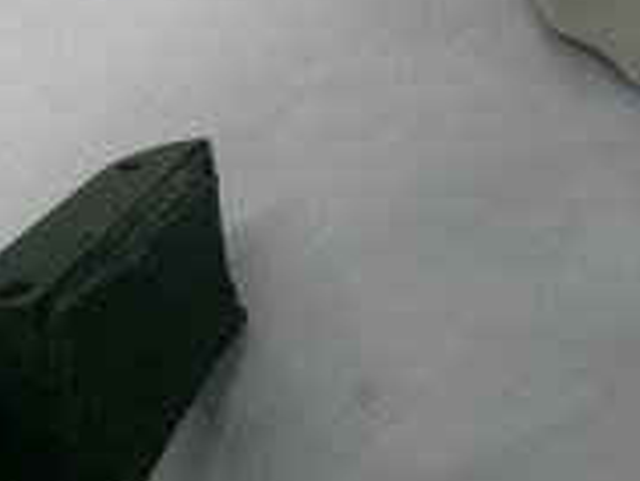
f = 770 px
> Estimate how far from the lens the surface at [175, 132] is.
around 12.1 centimeters
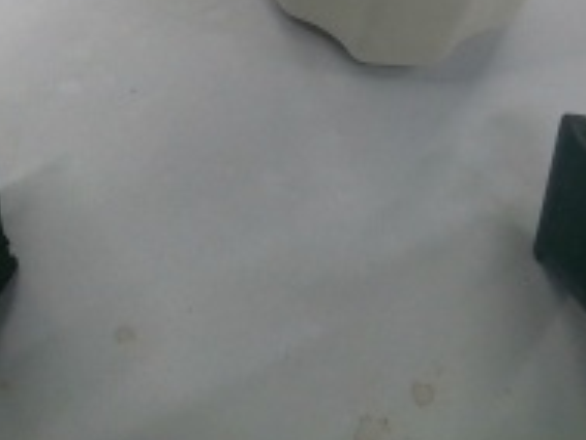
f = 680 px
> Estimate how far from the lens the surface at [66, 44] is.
around 11.3 centimeters
